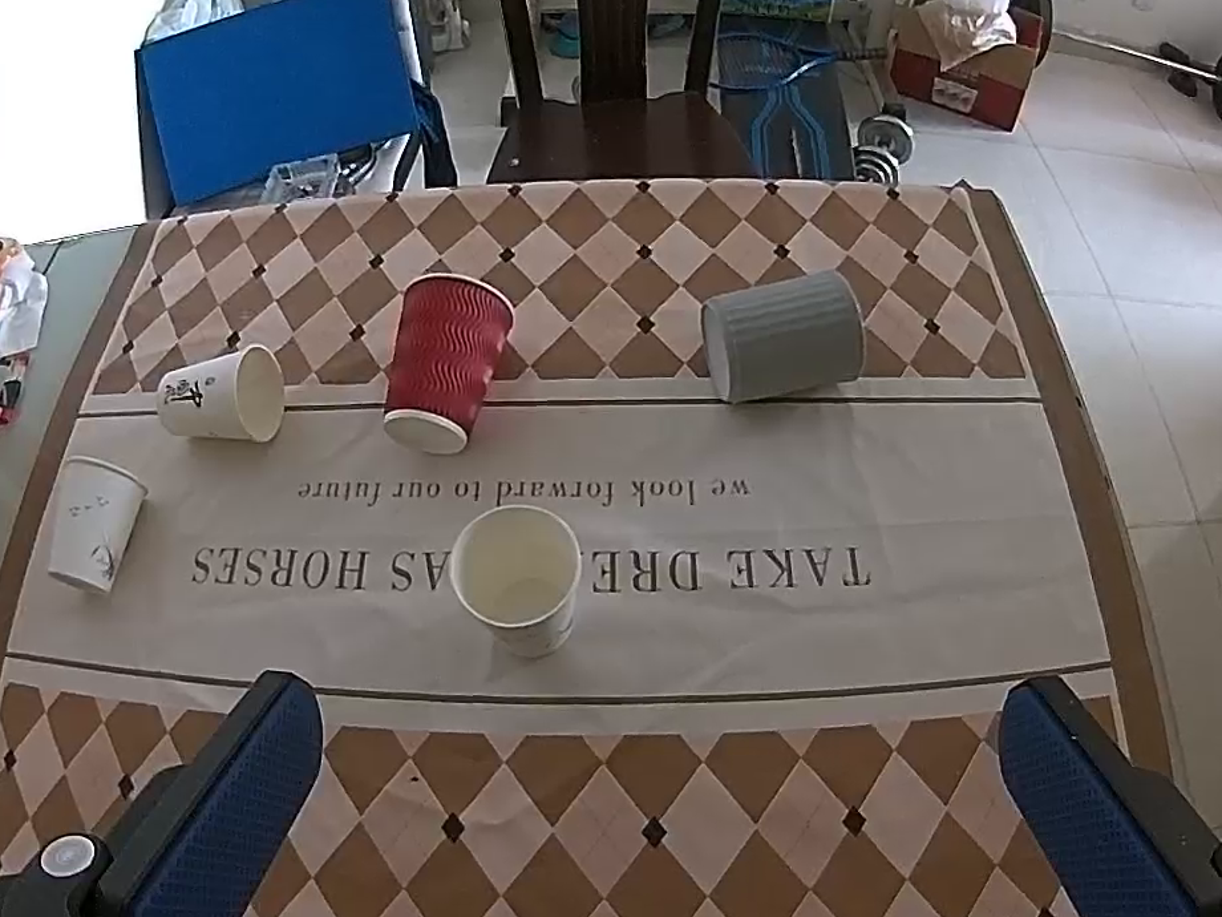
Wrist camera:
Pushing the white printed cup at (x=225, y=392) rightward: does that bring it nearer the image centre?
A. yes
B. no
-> A
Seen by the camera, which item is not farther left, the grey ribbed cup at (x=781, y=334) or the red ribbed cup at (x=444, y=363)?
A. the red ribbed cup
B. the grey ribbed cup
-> B
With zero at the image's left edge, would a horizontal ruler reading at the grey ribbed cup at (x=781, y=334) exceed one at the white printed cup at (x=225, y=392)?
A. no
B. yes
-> B
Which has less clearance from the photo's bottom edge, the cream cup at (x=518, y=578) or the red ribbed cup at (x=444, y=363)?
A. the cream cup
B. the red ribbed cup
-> A
